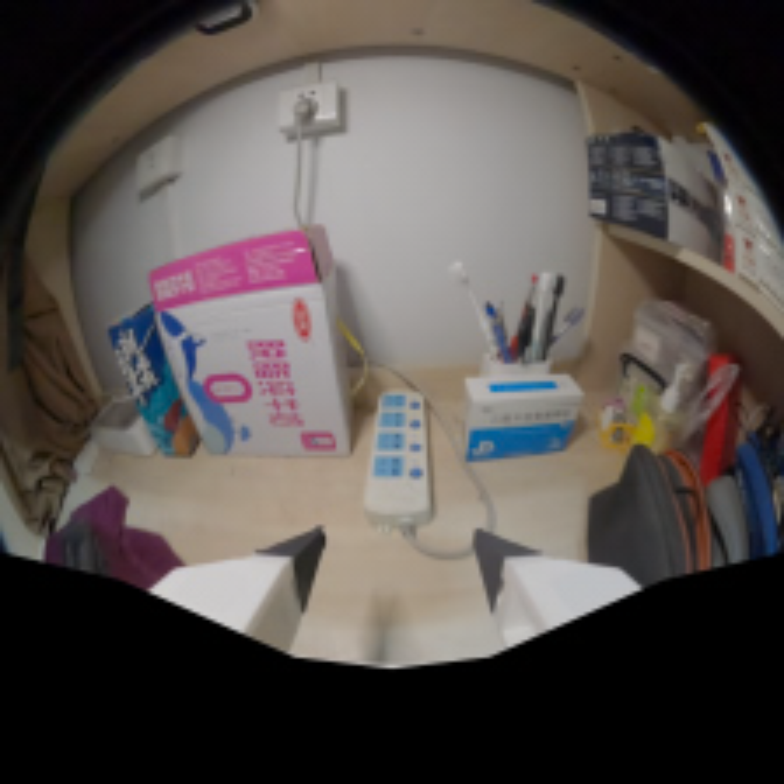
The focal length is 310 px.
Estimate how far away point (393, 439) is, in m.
0.37
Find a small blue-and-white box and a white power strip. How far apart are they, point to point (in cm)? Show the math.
Small blue-and-white box: at (523, 414), depth ≈ 33.4 cm
White power strip: at (397, 474), depth ≈ 32.3 cm
Gap across the image ≈ 16.0 cm
Depth gap = 33.4 - 32.3 = 1.1 cm
Distance = √(gap across the image² + depth gap²) = √(16.0² + 1.1²) = 16.0 cm
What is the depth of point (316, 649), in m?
0.19
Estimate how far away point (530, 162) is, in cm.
31.9
